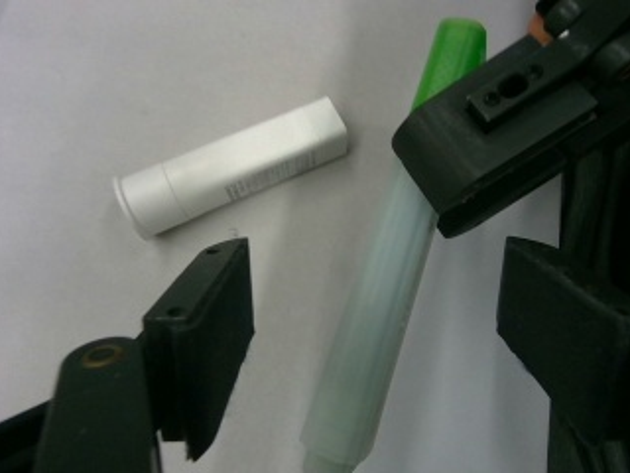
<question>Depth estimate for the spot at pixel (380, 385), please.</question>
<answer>Estimated at 11 cm.</answer>
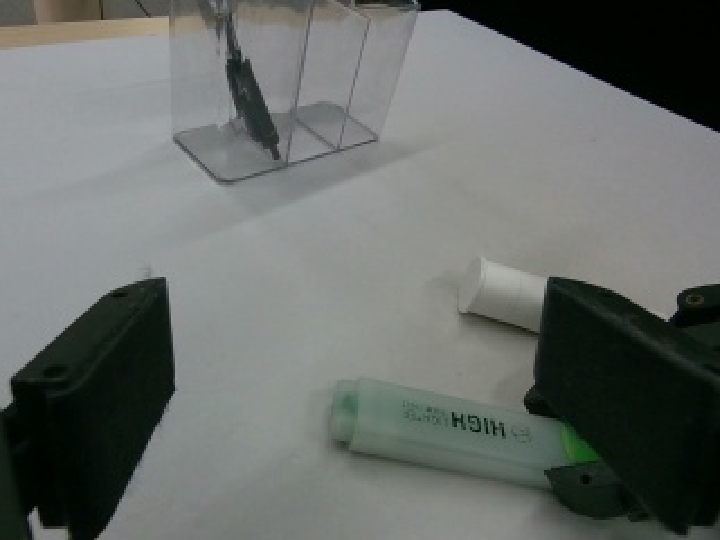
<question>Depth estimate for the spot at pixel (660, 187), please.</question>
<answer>Estimated at 38 cm.</answer>
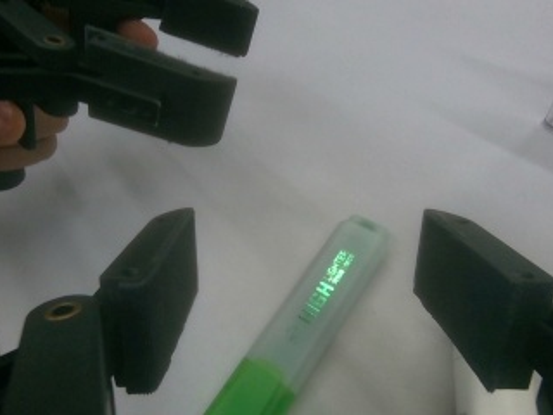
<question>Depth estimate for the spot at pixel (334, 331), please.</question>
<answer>Estimated at 15 cm.</answer>
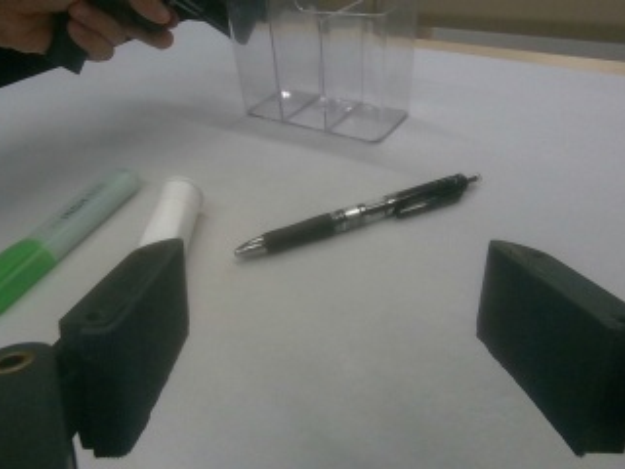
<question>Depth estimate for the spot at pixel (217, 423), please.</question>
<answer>Estimated at 16 cm.</answer>
